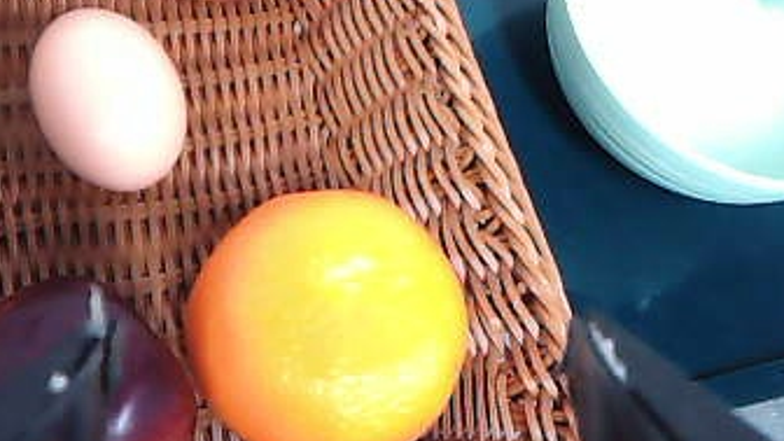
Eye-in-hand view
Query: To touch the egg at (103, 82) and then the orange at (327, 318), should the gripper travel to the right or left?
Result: right
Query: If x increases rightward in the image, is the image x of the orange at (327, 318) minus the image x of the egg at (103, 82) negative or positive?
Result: positive
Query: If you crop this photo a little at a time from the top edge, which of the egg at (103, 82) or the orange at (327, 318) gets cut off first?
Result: the egg
